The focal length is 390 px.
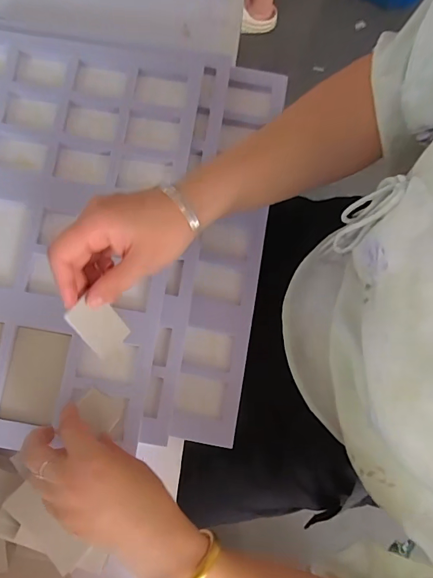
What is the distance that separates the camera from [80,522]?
23.7 cm

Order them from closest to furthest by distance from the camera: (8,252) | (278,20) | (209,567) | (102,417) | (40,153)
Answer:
(209,567), (102,417), (8,252), (40,153), (278,20)

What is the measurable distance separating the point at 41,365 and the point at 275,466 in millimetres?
294

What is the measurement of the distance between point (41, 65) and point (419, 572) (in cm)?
62.4

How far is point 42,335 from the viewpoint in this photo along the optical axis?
352 millimetres

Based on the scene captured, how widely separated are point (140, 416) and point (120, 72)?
0.367 m

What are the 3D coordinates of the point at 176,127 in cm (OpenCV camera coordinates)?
(-4.8, -16.4, 45.2)

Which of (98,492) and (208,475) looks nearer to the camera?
(98,492)

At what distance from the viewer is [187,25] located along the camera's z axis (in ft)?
1.890

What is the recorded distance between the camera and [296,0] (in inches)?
63.33

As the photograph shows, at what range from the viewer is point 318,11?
166.1 cm

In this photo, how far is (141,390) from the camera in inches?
13.89

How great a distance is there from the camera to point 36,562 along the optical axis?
318 millimetres

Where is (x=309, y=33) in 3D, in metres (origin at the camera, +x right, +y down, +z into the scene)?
(0.297, -0.865, 1.643)

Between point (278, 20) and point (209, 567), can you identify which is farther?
point (278, 20)

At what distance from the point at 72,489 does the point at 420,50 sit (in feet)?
1.260

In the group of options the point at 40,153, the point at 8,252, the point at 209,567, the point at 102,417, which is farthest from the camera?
the point at 40,153

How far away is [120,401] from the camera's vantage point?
34.4cm

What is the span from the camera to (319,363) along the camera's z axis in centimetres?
40.2

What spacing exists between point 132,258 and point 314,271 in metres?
0.208

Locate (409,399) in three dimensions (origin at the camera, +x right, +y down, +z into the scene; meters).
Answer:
(0.115, 0.071, 0.252)

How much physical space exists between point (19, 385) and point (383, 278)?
31.4 cm

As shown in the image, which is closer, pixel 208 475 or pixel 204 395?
pixel 204 395
